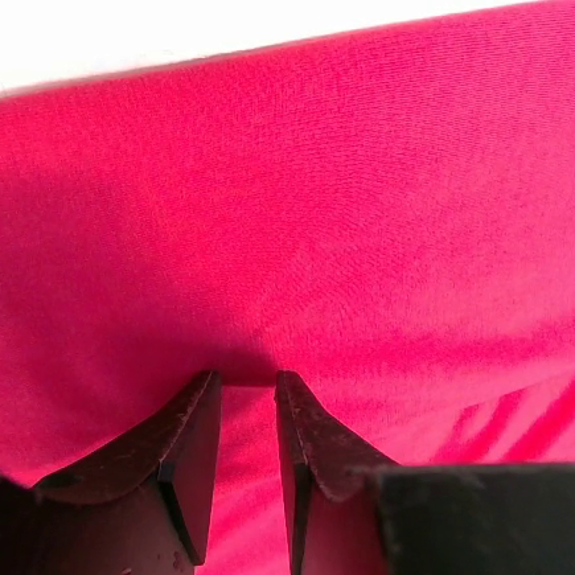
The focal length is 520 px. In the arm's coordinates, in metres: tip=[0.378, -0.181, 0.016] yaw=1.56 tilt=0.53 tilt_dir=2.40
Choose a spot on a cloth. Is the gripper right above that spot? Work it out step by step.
Cloth: pixel (423, 216)
Where the gripper would land: (246, 378)
Offset right in the picture ≈ 0.049 m
Offset up in the picture ≈ 0.045 m
Picture right, in the arm's axes = (cos(yaw), sin(yaw)) = (cos(1.56), sin(1.56)) = (0.011, 1.000)
Picture up, in the arm's axes = (-sin(yaw), cos(yaw)) = (-1.000, 0.011)
Move = offset right * picture right + offset up * picture up = 0.049 * (0.011, 1.000) + 0.045 * (-1.000, 0.011) = (-0.044, 0.049) m
Target = tip + move = (0.378, -0.181) + (-0.044, 0.049) = (0.334, -0.132) m
Length of the move = sqrt((-0.044)^2 + 0.049^2) = 0.066 m
Lined up (within 0.02 m)? 0.066 >= 0.02, so no
